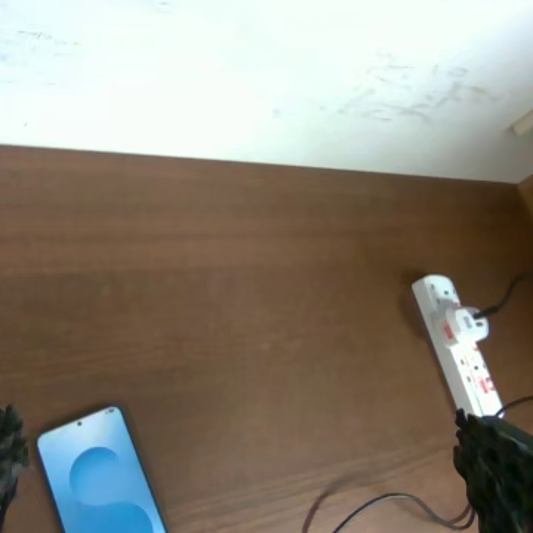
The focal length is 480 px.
The approach-axis offset between the TCP and the phone is 196 mm.
Before approaching the phone, the arm must first move 118 mm left and 274 mm down.
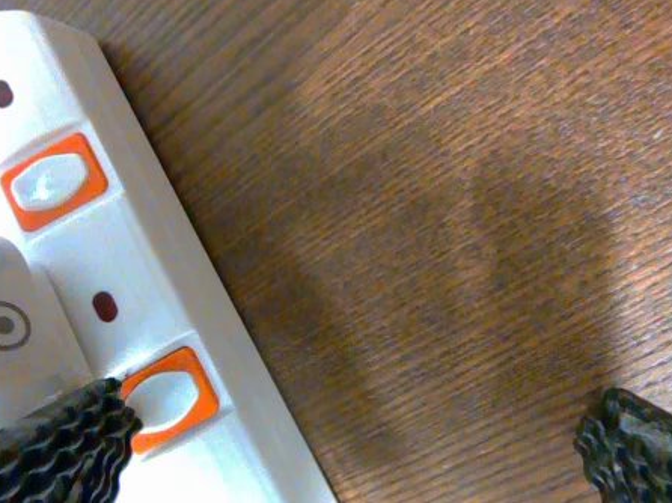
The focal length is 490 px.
The approach-axis offset between the TCP and the white socket strip is 22 mm.
Before approaching the white socket strip, the arm must first move 53 mm left and 24 mm up.
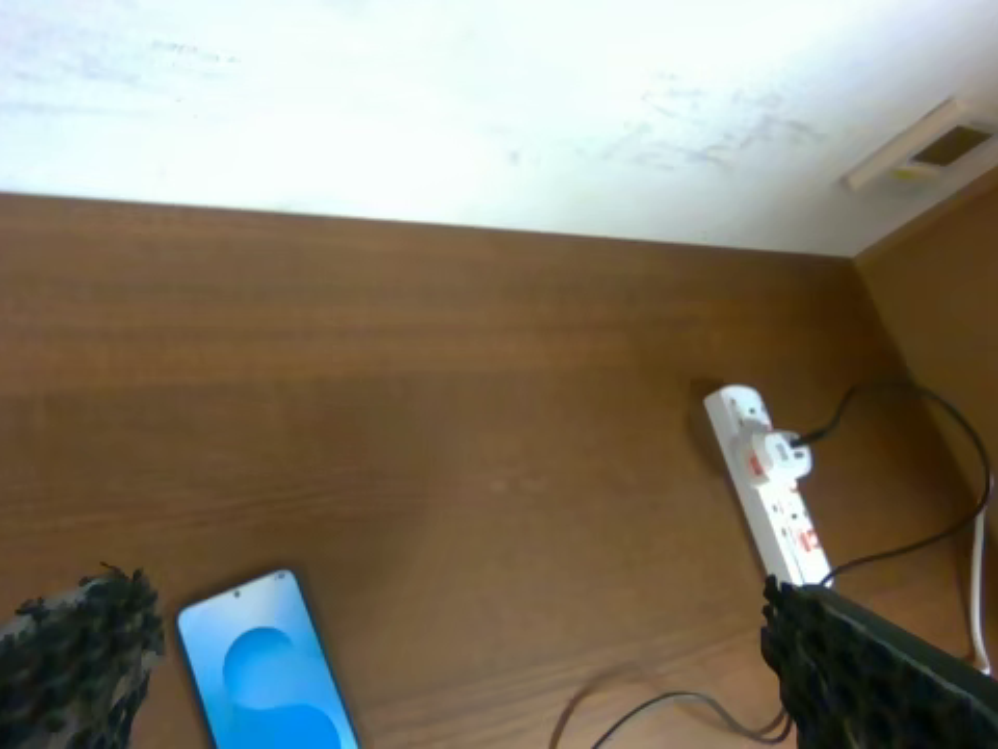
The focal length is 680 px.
The approach-axis offset between the TCP and the phone is 196 mm.
Before approaching the phone, the arm must first move 118 mm left and 274 mm down.
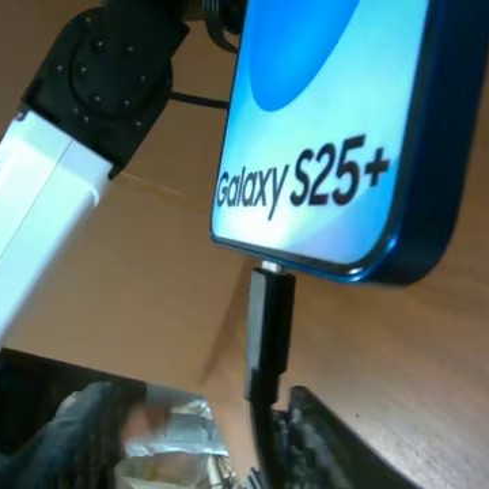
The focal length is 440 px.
Before approaching the phone, the arm must first move 20 mm right and 68 mm up.
